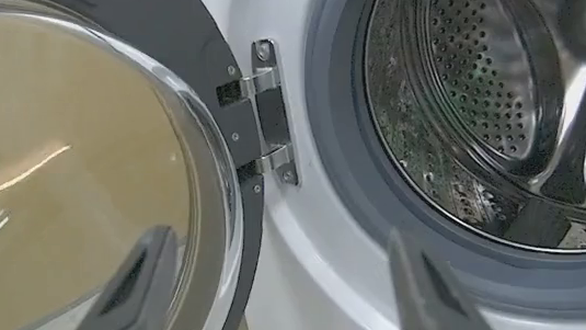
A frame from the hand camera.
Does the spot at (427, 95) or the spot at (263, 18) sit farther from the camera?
the spot at (427, 95)
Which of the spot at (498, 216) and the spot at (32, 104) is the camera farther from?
the spot at (498, 216)
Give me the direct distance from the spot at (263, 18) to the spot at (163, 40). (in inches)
roughly 4.0 inches
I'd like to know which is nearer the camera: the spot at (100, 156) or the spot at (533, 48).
the spot at (100, 156)
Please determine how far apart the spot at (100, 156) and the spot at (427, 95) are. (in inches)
roughly 21.9 inches
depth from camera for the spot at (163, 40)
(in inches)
roughly 17.0 inches
